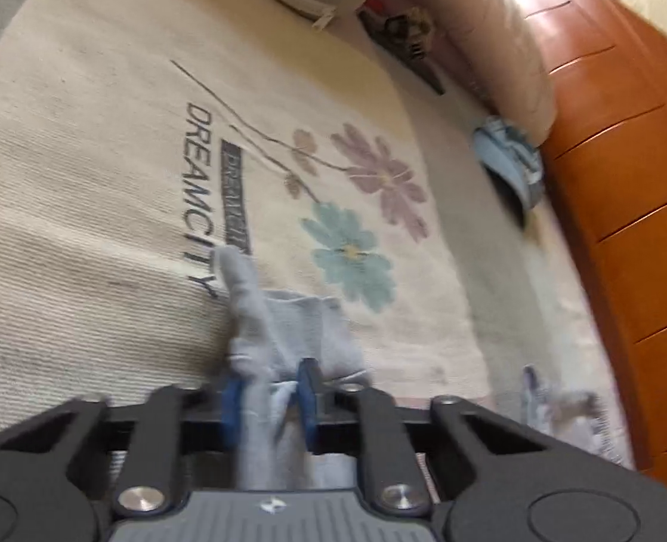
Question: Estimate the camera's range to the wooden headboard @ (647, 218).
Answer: 34.5 in

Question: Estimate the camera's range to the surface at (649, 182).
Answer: 35.2 in

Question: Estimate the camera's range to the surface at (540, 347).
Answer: 17.9 in

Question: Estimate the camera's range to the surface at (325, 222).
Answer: 9.7 in

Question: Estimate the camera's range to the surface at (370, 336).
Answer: 9.1 in

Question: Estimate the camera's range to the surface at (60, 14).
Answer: 6.1 in

